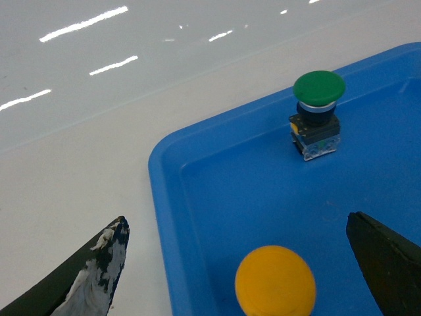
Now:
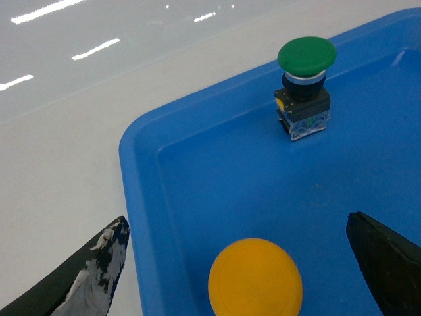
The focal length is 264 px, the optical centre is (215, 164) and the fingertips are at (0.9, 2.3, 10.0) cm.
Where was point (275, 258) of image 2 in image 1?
[292, 262]
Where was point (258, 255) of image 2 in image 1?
[278, 259]
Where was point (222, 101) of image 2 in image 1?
[241, 124]
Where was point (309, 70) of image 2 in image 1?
[321, 100]
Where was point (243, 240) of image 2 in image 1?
[264, 247]
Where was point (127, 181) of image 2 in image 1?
[156, 193]
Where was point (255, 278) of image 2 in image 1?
[275, 278]
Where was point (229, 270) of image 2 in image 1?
[253, 271]
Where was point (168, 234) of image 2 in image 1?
[192, 242]
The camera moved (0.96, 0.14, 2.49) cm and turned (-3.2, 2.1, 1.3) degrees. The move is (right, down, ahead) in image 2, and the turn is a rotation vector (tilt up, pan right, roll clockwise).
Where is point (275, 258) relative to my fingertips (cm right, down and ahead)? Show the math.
Match in image 1: (292, 262)
Lens distortion: small
Corrected for the turn = (292, 262) rotated by (3.2, -2.1, -1.3) degrees = (282, 243)
Disparity in y = 243 − 258 = -15 px
Pixels from centre = 243 − 164 = 79 px
Depth = (focal length × move down − pixels from centre × move ahead) / disparity = (264 × 0.14 − 79 × 2.49) / (-15) = (36.96 − 196.71) / (-15) = -159.75 / (-15) = 10.7 cm
Right of the camera = (x − centre x) × depth / focal length = (275 − 215) × 10.7 / 264 = 2.4 cm
Down from the camera = (y − centre y) × depth / focal length = (258 − 164) × 10.7 / 264 = 3.8 cm
Offset = (right, down, depth) − fingertips = (2.4, 3.8, 10.7) − (0.9, 2.3, 10.0) = (1.5, 1.5, 0.7) cm
Between the fingers? maybe
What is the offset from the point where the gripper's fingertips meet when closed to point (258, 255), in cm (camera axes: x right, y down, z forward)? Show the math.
Match in image 1: (278, 259)
Lens distortion: small
Corrected for the turn = (278, 259) rotated by (3.2, -2.1, -1.3) degrees = (269, 241)
Disparity in y = 241 − 255 = -14 px
Pixels from centre = 241 − 164 = 77 px
Depth = (focal length × move down − pixels from centre × move ahead) / disparity = (264 × 0.14 − 77 × 2.49) / (-14) = (36.96 − 191.73) / (-14) = -154.77 / (-14) = 11.1 cm
Right of the camera = (x − centre x) × depth / focal length = (258 − 215) × 11.1 / 264 = 1.8 cm
Down from the camera = (y − centre y) × depth / focal length = (255 − 164) × 11.1 / 264 = 3.8 cm
Offset = (right, down, depth) − fingertips = (1.8, 3.8, 11.1) − (0.9, 2.3, 10.0) = (0.9, 1.5, 1.1) cm
Between the fingers? no
